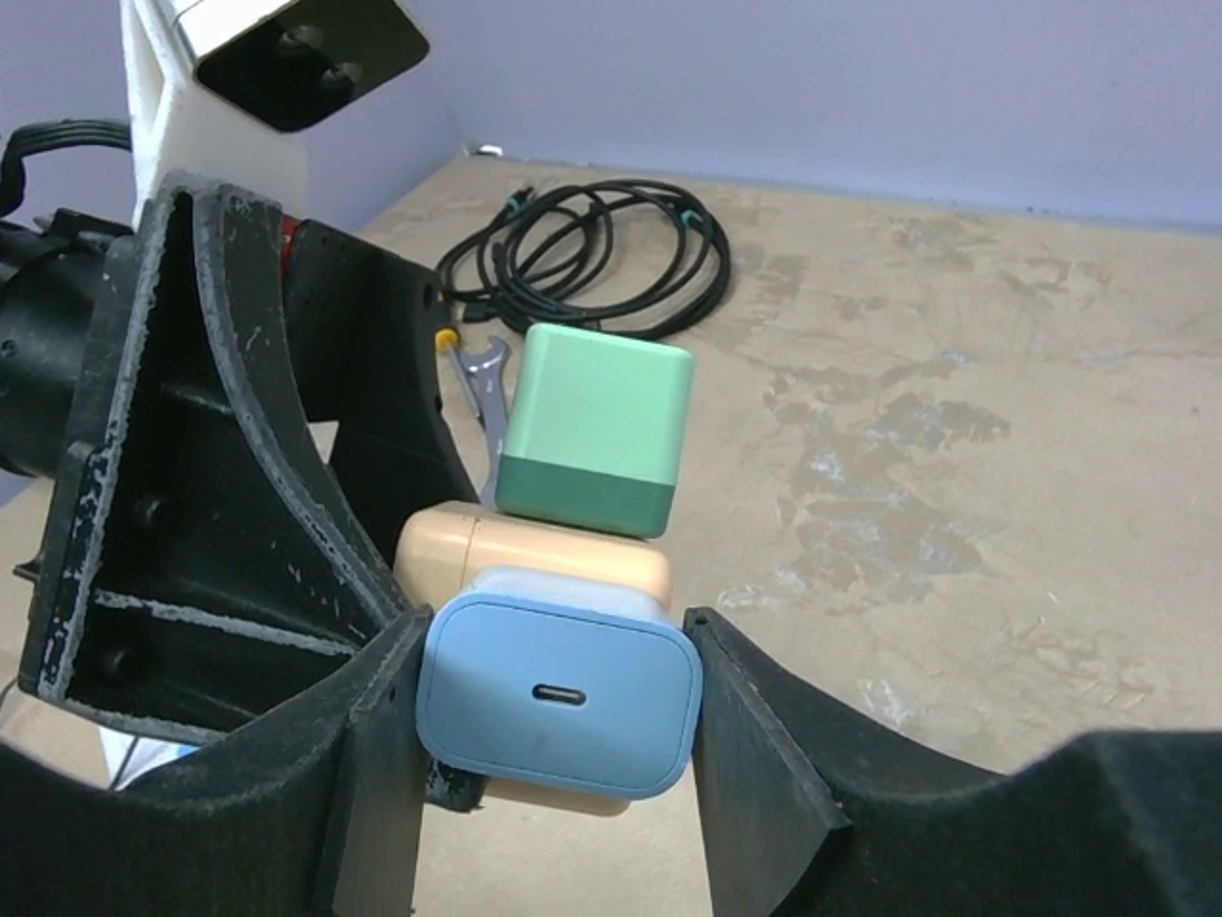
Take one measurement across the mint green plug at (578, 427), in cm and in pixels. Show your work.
Actual size ≈ 4.0 cm
Endpoints: (510, 415), (683, 447)
Apparent size = √((683 - 510)² + (447 - 415)²) = 176 px
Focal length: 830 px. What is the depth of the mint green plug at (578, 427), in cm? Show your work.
Depth = focal length · actual size / apparent size = 830 · 4.0 / 176 = 18.9 cm
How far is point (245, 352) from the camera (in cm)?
14.3
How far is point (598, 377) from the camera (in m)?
0.19
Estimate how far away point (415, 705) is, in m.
0.12
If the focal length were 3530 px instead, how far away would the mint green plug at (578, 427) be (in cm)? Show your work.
Depth = focal length · actual size / apparent size = 3530 · 4.0 / 176 = 80.2 cm
